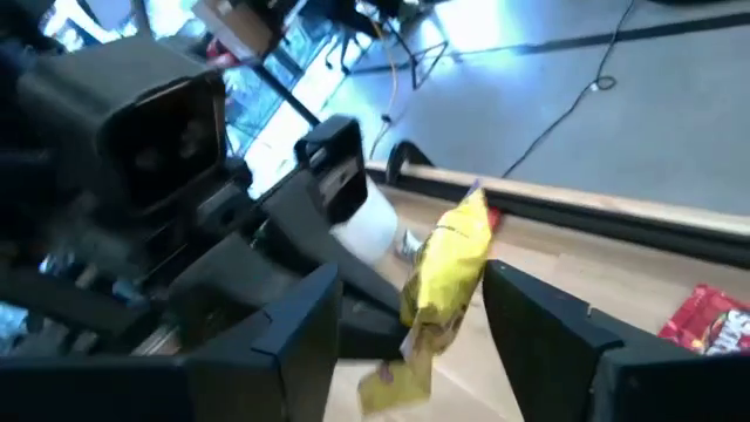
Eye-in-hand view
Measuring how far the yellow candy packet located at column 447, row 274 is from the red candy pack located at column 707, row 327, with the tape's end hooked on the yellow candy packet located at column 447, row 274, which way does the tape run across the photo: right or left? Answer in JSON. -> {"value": "right"}
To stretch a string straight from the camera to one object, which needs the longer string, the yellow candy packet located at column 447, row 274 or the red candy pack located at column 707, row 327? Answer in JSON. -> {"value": "the red candy pack"}
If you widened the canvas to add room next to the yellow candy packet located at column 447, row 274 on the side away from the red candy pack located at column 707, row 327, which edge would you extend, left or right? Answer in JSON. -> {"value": "left"}
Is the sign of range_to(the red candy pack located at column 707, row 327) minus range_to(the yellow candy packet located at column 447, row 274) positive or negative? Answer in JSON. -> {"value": "positive"}
